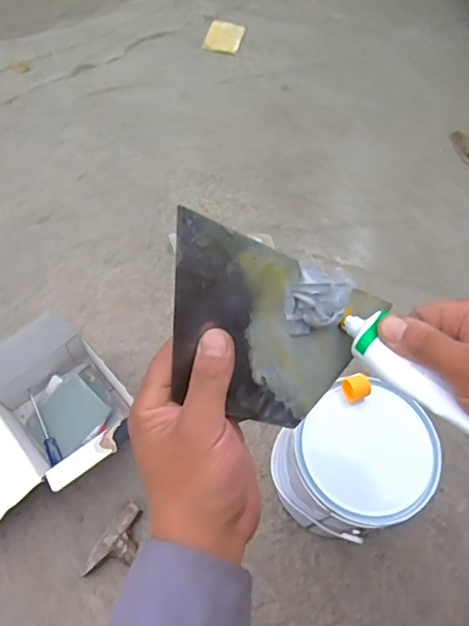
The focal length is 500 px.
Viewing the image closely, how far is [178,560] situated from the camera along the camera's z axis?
0.853 ft

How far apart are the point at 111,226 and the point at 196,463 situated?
62.7 centimetres

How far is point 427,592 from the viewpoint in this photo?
608mm

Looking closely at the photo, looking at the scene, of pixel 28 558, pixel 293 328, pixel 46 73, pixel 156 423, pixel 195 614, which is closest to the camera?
pixel 195 614

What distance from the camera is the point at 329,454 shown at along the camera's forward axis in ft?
2.411

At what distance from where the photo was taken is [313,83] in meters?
1.018

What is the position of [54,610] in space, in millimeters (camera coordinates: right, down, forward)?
(-210, 346, 580)

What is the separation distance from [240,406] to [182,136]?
0.727 meters

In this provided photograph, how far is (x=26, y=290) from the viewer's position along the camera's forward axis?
76.9cm

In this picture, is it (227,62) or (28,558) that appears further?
(227,62)

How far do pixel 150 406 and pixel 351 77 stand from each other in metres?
0.972

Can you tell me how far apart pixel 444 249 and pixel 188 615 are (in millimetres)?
769

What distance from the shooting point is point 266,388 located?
13.04 inches

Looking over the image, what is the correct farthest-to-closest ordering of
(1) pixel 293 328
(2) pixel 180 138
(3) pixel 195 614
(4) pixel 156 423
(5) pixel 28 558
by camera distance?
(2) pixel 180 138, (5) pixel 28 558, (1) pixel 293 328, (4) pixel 156 423, (3) pixel 195 614

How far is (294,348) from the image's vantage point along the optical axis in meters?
0.330

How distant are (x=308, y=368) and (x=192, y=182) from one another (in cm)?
63.9

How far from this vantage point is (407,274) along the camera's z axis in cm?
83.1

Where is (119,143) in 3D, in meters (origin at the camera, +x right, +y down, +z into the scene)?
(-0.214, -0.315, 0.924)

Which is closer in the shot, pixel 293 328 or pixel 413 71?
pixel 293 328

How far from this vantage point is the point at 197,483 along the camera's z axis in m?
0.264

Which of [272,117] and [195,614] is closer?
[195,614]

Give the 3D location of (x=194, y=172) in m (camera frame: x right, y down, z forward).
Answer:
(-0.073, -0.255, 0.907)

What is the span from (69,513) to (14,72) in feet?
2.896
